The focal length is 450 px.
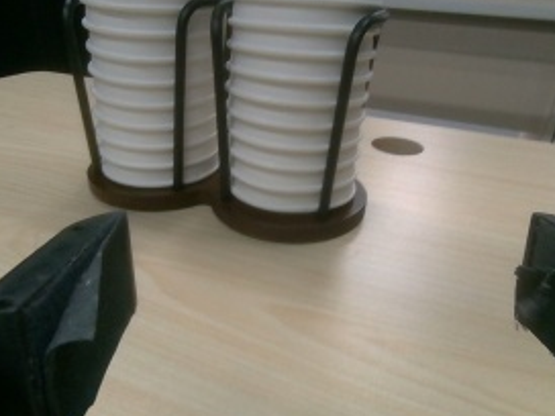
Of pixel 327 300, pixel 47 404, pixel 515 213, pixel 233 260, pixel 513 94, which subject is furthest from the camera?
pixel 513 94

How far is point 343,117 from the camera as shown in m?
0.238

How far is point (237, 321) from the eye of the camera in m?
0.211

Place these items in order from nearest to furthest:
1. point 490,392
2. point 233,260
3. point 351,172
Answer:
point 490,392, point 233,260, point 351,172

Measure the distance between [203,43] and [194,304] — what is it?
0.505 ft

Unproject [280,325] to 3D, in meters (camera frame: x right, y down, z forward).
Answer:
(0.002, 0.055, 0.209)

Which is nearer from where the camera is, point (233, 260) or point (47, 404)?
point (47, 404)

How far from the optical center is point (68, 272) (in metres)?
0.070

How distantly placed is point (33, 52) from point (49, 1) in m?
0.169

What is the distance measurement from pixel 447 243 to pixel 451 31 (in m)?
1.394

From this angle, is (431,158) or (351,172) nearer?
(351,172)

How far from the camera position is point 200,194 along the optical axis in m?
0.305

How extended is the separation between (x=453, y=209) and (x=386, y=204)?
48 millimetres

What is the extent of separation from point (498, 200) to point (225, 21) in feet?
0.765

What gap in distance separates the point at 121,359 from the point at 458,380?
14.1cm

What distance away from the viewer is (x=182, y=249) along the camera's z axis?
26.1 centimetres

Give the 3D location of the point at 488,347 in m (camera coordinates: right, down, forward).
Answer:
(0.096, 0.063, 0.200)

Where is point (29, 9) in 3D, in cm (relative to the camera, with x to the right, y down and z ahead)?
(-76.6, -61.6, 135.9)

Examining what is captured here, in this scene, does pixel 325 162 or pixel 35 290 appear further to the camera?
pixel 325 162

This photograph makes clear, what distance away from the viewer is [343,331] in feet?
0.679

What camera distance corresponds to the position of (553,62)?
138.1cm

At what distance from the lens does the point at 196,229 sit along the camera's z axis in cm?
28.2

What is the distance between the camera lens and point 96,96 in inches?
11.27
